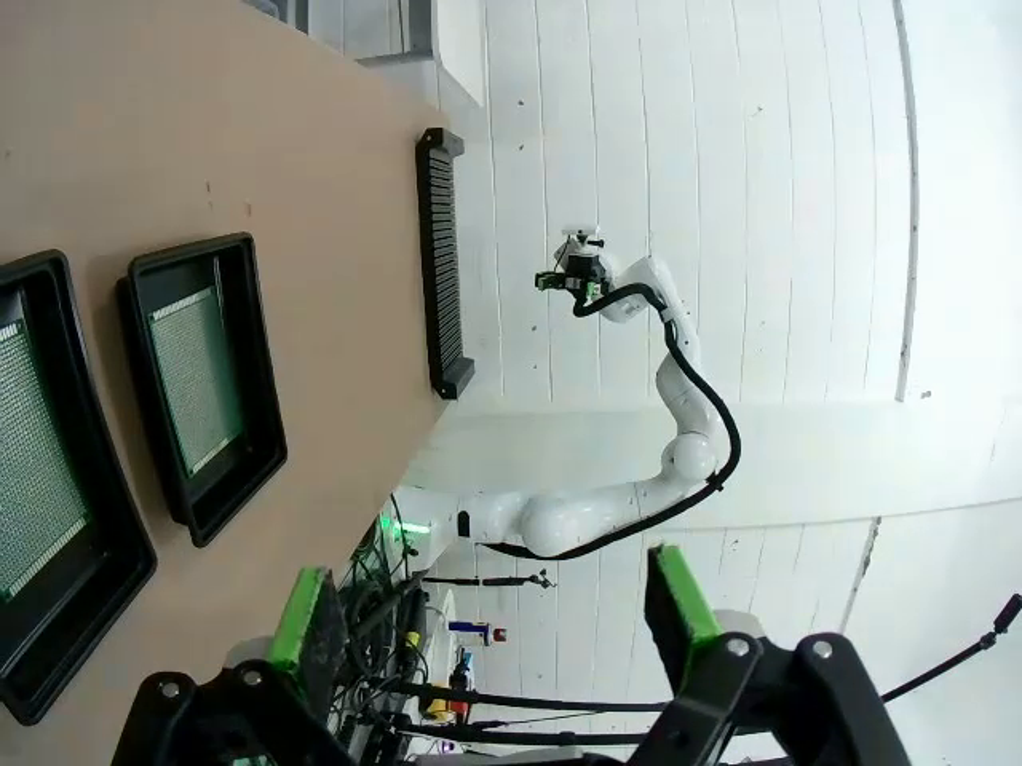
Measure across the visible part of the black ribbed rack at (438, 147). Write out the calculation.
Real size ~ 48.2 cm
Edge pixels: (438, 128), (451, 397)
Size in pixels = sqrt((451 - 438)**2 + (397 - 128)**2) = 269 px
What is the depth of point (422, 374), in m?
0.97
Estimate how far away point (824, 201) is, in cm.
196.4
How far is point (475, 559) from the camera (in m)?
2.47
